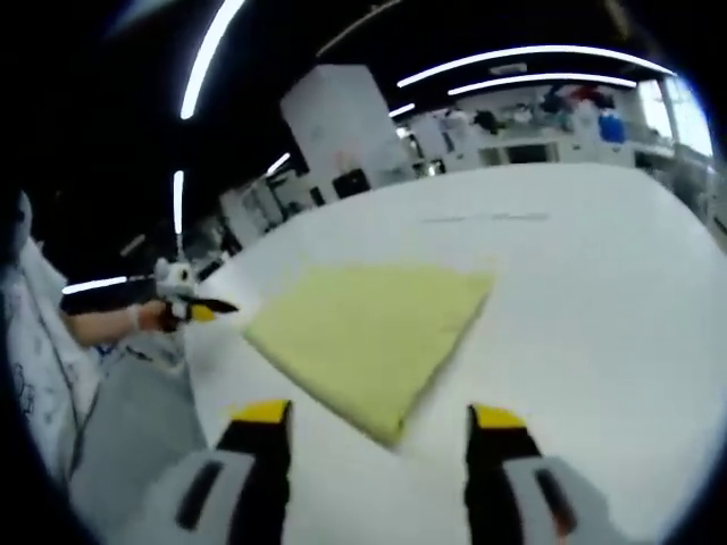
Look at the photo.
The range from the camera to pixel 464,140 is 192.1 centimetres.
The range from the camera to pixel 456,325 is 22.5 centimetres.
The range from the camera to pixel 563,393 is 12.3 centimetres.
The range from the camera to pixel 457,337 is 21.3 centimetres.
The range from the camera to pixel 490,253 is 31.4 centimetres.
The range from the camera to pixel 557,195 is 38.7 centimetres.
